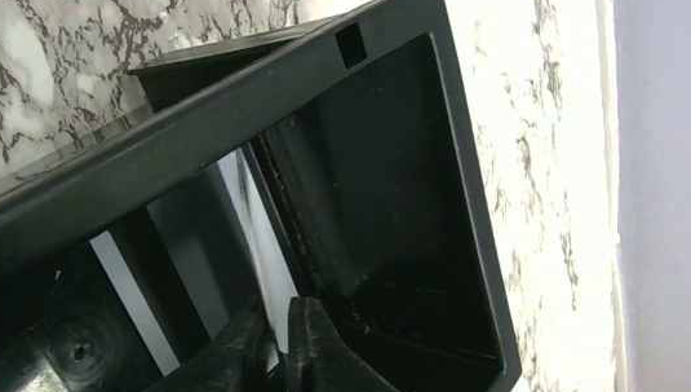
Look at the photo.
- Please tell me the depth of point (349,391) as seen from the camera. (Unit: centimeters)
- 8.1 cm
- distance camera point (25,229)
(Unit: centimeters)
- 6.7 cm
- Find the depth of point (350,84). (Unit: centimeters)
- 14.7 cm
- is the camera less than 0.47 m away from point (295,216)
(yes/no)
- Yes
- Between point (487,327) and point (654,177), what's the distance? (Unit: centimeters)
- 36.4 cm
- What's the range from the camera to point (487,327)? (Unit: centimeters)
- 16.1 cm
